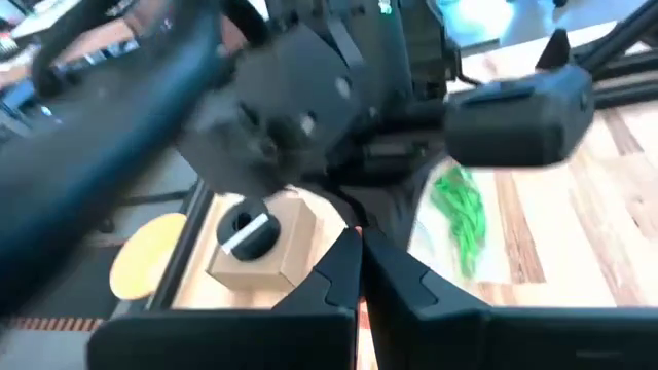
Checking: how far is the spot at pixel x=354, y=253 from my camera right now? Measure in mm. 83 mm
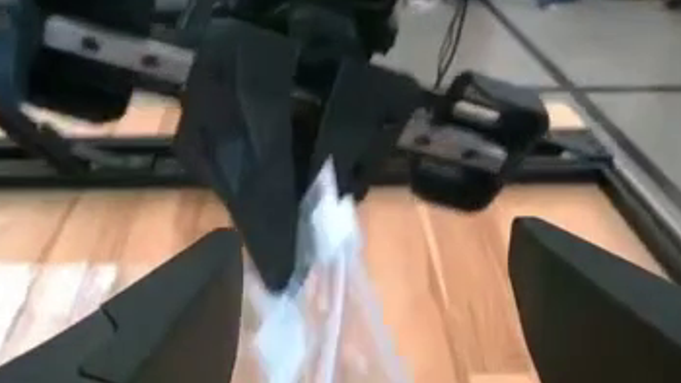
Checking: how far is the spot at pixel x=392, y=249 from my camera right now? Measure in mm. 532 mm
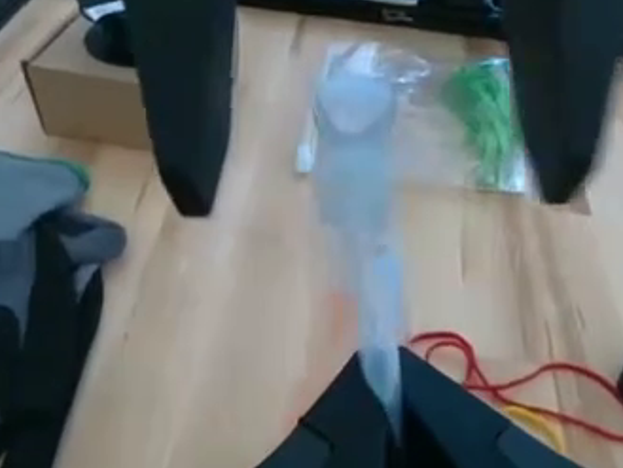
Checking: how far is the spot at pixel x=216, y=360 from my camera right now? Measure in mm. 296 mm
